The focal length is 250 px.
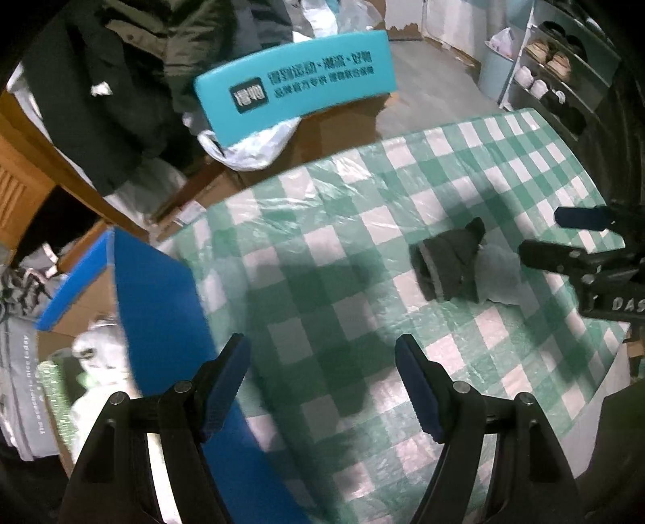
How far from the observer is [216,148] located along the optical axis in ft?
1.16

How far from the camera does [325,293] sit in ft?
0.70

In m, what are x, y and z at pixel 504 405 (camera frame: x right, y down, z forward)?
(0.065, 0.048, 0.060)

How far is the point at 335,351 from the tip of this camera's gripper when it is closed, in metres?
0.07

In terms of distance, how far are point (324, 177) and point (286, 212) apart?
0.174ft

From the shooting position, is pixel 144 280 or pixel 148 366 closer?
pixel 148 366

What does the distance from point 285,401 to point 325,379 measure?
0.125 ft

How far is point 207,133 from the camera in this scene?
341mm

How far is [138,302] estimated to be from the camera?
0.424 ft

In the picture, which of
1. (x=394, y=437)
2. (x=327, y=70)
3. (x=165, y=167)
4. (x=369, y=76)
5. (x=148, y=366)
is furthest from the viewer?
(x=165, y=167)

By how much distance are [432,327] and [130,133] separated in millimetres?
550

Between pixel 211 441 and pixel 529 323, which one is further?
pixel 529 323

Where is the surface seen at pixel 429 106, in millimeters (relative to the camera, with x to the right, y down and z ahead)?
(439, -666, 764)

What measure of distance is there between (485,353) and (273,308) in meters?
0.20

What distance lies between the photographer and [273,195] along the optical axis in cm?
23.4

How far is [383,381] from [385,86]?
474mm

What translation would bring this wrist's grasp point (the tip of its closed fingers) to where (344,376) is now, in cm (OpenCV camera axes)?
(2.0, 5.1, 5.8)

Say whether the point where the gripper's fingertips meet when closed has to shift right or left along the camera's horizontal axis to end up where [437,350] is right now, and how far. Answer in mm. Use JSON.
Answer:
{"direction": "right", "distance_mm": 103}

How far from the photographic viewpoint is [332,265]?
22.1 centimetres

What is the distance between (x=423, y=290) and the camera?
21.1 cm

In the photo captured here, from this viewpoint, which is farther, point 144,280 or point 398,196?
point 398,196

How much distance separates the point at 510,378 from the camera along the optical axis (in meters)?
0.17

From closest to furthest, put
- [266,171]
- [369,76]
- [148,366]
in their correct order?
[148,366], [369,76], [266,171]

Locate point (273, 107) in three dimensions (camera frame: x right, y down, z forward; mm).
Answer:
(-75, -262, 327)

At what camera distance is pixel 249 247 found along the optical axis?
8.76 inches

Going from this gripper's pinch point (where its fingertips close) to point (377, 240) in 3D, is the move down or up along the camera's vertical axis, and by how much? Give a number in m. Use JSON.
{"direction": "up", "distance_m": 0.064}

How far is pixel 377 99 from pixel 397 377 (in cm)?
47.8
